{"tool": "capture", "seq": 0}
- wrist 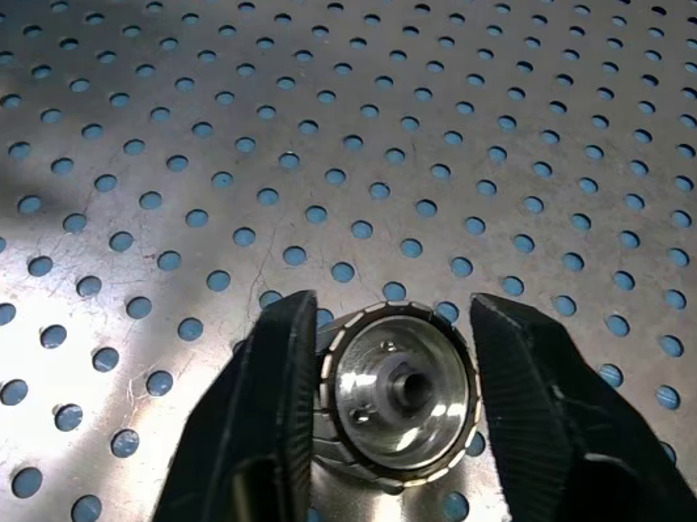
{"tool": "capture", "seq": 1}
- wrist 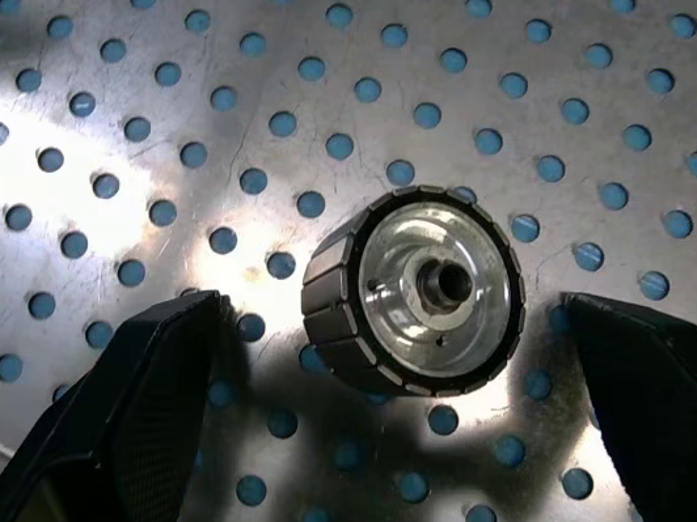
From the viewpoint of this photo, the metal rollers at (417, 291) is 9 cm away.
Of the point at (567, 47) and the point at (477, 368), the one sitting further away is the point at (567, 47).
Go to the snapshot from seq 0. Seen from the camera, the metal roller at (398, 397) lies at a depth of 11 cm.
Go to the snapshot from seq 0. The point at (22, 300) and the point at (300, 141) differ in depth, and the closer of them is the point at (22, 300).
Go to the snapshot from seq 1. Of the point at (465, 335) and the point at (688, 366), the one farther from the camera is the point at (465, 335).
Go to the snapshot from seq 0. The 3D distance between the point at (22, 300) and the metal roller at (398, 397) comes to 10 cm.
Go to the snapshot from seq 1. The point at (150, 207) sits 11 cm from the camera.
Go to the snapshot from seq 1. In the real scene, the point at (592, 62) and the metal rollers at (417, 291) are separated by 7 cm, point to point.
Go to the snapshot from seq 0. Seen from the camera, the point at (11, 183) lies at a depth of 15 cm.
